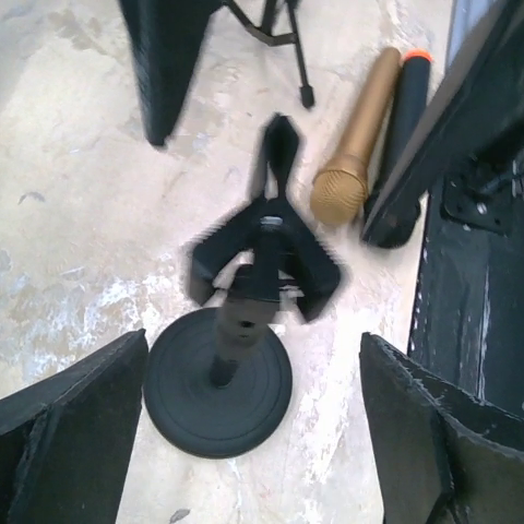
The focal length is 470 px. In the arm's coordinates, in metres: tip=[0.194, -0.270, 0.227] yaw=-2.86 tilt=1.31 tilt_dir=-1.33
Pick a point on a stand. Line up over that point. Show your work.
Stand: at (221, 373)
Where the gripper would land: (219, 430)
Error right in the image ~ -0.001 m
Error up in the image ~ 0.036 m
Image right, in the arm's axes = (cos(yaw), sin(yaw)) = (cos(-2.86), sin(-2.86)) = (-0.961, -0.278)
Image up, in the arm's axes = (-sin(yaw), cos(yaw)) = (0.278, -0.961)
Move = error right * image right + error up * image up = -0.001 * (-0.961, -0.278) + 0.036 * (0.278, -0.961) = (0.011, -0.034) m
Goal = tip + move = (0.194, -0.270) + (0.011, -0.034) = (0.205, -0.304) m
Length of the move = sqrt(0.011**2 + (-0.034)**2) = 0.036 m
Lined up before moving (within 0.02 m)? 0.036 >= 0.02, so no
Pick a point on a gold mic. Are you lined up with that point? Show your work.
Gold mic: at (340, 182)
Where the gripper would land: (219, 430)
Error right in the image ~ 0.090 m
Error up in the image ~ 0.195 m
Image right, in the arm's axes = (cos(yaw), sin(yaw)) = (cos(-2.86), sin(-2.86)) = (-0.961, -0.278)
Image up, in the arm's axes = (-sin(yaw), cos(yaw)) = (0.278, -0.961)
Move = error right * image right + error up * image up = 0.090 * (-0.961, -0.278) + 0.195 * (0.278, -0.961) = (-0.032, -0.212) m
Goal = tip + move = (0.194, -0.270) + (-0.032, -0.212) = (0.162, -0.482) m
Length of the move = sqrt((-0.032)**2 + (-0.212)**2) = 0.214 m
Lined up (within 0.02 m)? 0.214 >= 0.02, so no
